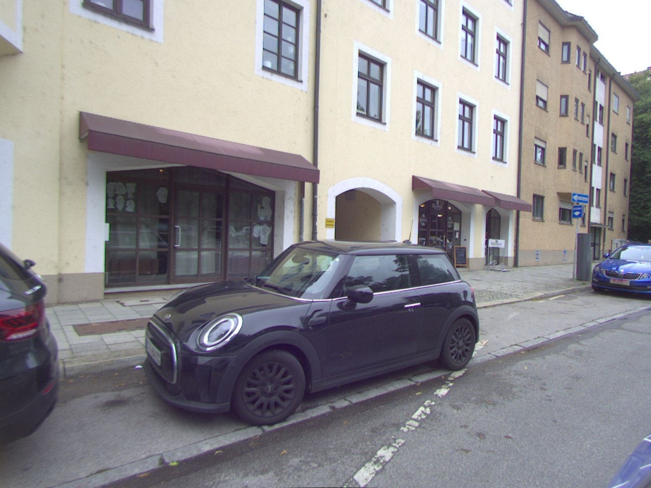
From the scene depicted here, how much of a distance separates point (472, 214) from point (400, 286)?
41.5 feet

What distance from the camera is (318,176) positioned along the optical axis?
10739 mm

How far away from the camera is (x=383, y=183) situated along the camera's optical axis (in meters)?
12.4

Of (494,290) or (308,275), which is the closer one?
(308,275)

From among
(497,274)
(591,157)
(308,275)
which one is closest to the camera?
(308,275)

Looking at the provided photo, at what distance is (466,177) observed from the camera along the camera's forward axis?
15.5 m

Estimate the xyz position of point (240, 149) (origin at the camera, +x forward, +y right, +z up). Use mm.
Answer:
(8665, -1819, 1957)

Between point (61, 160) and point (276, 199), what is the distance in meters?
4.64

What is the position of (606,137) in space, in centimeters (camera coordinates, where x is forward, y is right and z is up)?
(2747, 1937, 709)

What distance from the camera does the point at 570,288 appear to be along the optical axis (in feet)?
37.6

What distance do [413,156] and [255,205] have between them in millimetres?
5884

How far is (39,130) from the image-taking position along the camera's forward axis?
6709 millimetres

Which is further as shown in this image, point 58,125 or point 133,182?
point 133,182

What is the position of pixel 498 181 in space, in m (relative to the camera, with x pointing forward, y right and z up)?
(17.27, 7.48, 2.60)

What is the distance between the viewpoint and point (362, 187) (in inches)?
483

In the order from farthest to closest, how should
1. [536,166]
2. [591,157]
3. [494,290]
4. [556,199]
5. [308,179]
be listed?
[591,157]
[556,199]
[536,166]
[494,290]
[308,179]

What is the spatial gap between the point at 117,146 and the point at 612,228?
3265cm

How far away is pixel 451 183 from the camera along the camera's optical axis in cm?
1447

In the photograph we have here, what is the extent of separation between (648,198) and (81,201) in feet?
152

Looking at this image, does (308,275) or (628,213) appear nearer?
(308,275)

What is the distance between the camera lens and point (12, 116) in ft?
21.2

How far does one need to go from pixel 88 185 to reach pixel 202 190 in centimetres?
233

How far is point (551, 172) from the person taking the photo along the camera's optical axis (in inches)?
823
